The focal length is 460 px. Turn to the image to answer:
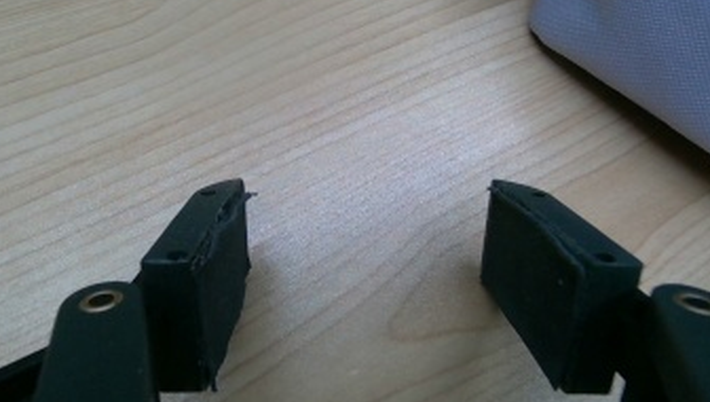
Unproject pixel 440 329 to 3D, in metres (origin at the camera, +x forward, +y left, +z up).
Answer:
(0.105, -0.019, -0.029)

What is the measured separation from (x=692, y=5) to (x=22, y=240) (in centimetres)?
17.2

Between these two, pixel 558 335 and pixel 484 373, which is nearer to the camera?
pixel 558 335

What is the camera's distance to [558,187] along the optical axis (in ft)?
0.41

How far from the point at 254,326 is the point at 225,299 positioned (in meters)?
0.03

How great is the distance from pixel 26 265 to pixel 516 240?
0.11 meters

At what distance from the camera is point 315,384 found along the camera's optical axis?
97 millimetres

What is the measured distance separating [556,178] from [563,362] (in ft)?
0.22

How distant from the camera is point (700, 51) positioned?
0.376 feet

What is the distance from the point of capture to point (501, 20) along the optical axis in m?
0.16

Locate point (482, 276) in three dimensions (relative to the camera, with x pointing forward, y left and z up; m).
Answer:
(0.110, -0.030, -0.017)

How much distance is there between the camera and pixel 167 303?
0.217 feet

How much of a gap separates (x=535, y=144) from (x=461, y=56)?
3.8 cm

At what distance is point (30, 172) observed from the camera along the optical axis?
0.383ft

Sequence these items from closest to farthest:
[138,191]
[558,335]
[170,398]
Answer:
1. [558,335]
2. [170,398]
3. [138,191]

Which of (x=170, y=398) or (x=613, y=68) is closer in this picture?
(x=170, y=398)

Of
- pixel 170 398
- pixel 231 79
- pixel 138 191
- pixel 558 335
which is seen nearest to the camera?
pixel 558 335

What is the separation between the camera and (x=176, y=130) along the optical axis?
12.7 centimetres

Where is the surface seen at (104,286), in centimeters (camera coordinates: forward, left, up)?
(6.6, 3.7, -1.3)

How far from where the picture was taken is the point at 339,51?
14.5cm

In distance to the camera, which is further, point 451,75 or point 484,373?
point 451,75

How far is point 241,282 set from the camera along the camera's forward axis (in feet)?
0.31

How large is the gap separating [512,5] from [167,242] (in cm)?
14.4
